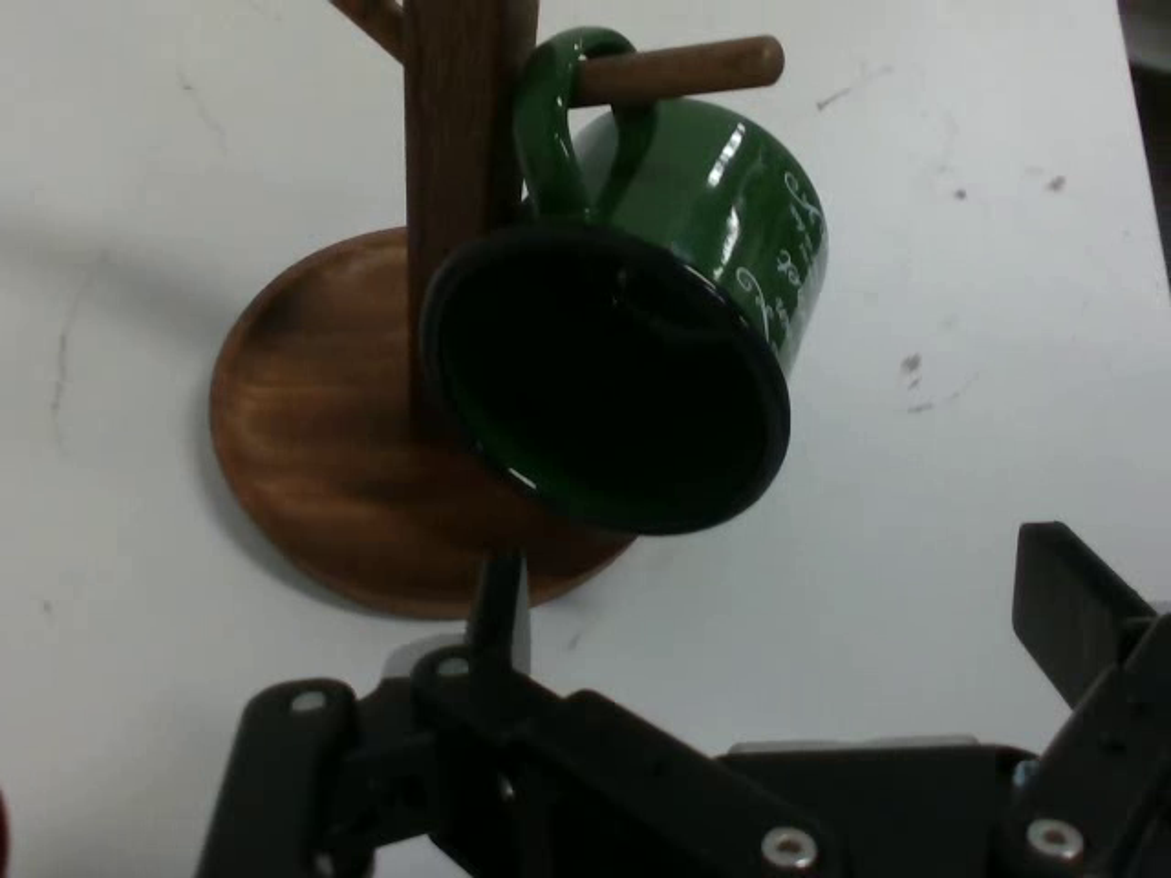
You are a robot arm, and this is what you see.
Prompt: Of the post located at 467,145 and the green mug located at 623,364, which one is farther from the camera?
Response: The green mug

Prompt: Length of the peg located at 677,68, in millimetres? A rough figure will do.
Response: 44 mm

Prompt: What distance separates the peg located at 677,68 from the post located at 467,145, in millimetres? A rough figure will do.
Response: 47 mm

